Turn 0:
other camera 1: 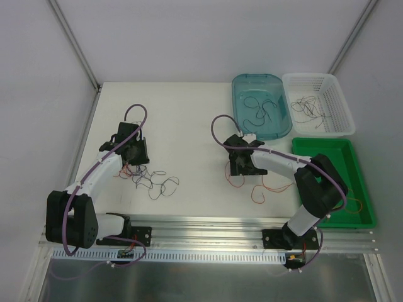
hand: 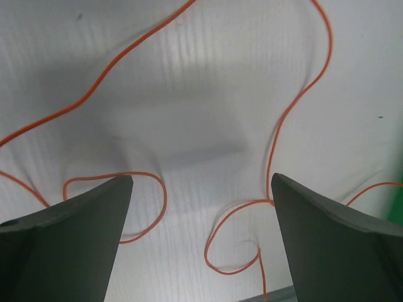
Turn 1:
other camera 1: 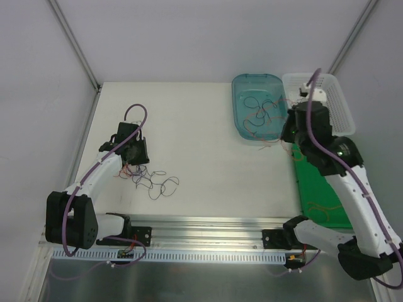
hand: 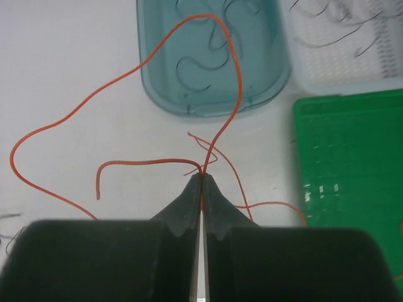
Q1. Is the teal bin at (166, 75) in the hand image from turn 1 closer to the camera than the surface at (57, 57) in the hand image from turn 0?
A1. No.

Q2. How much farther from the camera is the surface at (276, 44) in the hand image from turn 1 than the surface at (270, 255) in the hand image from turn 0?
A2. 20.2 cm.

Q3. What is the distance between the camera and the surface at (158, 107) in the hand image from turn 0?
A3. 15.1 cm.

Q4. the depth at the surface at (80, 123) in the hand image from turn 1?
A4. 51.9 cm.

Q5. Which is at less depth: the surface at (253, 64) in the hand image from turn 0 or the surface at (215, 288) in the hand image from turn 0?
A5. The surface at (253, 64) in the hand image from turn 0.

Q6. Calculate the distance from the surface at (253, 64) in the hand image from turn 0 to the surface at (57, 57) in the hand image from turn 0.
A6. 11.2 cm.

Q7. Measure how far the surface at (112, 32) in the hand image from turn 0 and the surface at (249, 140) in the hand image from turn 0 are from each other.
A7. 10.9 cm.

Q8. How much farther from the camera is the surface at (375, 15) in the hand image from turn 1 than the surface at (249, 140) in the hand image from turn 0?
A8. 30.2 cm.

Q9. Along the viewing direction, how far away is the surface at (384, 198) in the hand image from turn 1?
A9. 42.2 cm.

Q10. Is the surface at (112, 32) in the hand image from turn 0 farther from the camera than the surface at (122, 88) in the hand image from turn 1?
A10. No.

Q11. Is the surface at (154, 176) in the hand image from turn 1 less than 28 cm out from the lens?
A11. No.

